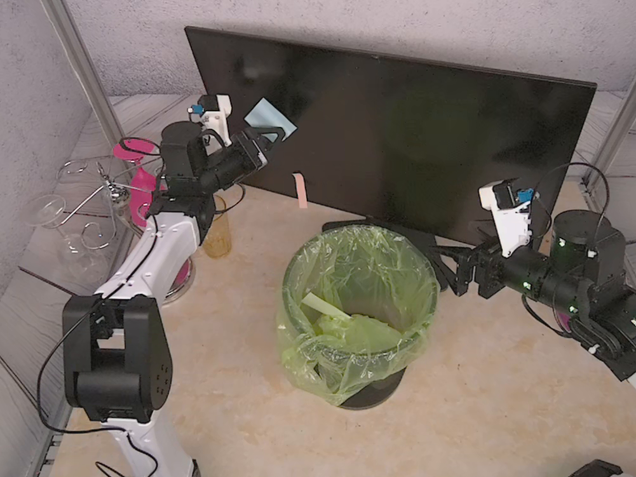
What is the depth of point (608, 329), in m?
0.486
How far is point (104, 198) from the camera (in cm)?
83.8
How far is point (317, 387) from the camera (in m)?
0.701
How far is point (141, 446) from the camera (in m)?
0.553
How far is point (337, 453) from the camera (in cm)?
82.2
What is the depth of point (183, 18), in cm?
94.6
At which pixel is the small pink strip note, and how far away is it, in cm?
(302, 194), 93.1 cm
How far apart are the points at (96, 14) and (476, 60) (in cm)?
76.7
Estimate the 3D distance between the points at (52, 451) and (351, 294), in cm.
58.8
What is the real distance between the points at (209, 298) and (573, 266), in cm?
73.7
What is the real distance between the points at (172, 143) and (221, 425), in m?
0.509
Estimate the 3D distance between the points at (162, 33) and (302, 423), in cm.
80.3
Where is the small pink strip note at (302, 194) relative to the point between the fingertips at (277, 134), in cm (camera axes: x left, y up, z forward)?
-3.7, -10.2, 8.1
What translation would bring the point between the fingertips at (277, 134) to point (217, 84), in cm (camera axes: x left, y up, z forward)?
10.6, 8.6, -0.5
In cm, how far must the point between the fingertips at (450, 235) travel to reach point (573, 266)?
20.0
